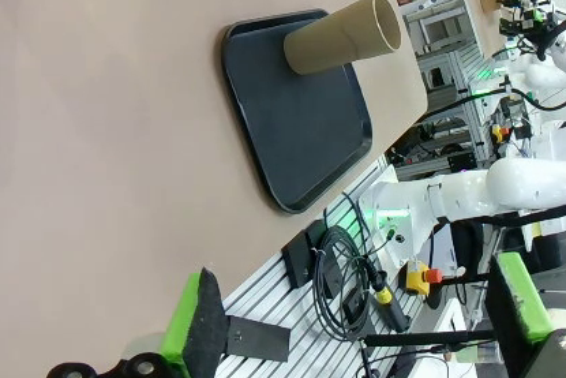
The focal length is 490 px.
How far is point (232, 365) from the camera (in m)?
0.679
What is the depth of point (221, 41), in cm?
60.2
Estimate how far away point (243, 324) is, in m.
0.714
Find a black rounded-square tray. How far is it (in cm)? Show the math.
Pixel: (307, 127)
Edges: (268, 18), (329, 186)
Size in pixels = √((329 − 268)² + (186 − 18)²) = 179 px
Physical size ≈ 26.5 cm
Distance = focal length × physical size ÷ size in pixels = 490 × 26.5 ÷ 179 = 72.5 cm
